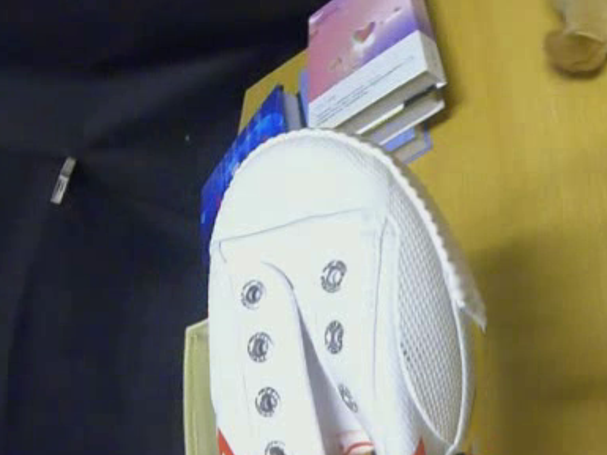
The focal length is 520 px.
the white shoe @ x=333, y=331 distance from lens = 135 millimetres
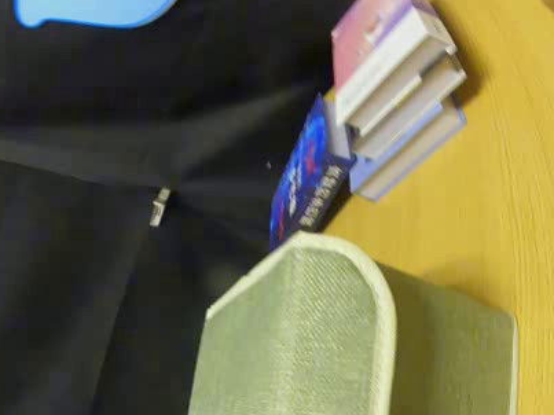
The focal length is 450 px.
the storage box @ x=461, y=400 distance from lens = 246 millimetres
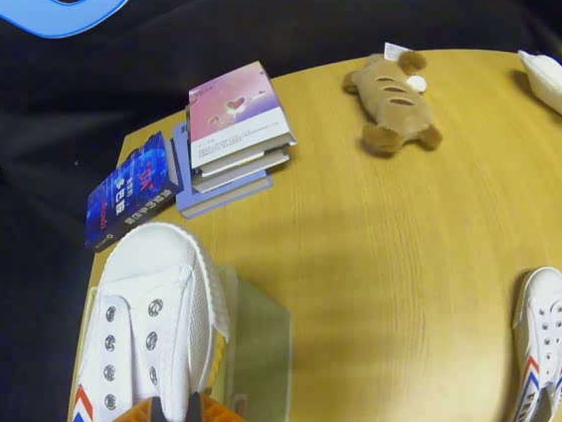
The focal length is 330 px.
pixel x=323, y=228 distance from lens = 475 millimetres
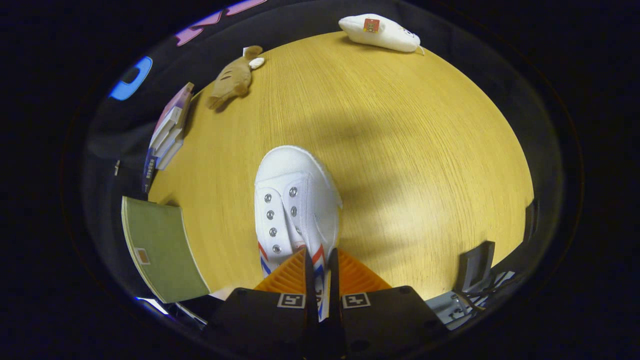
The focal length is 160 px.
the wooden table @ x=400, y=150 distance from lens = 180 millimetres
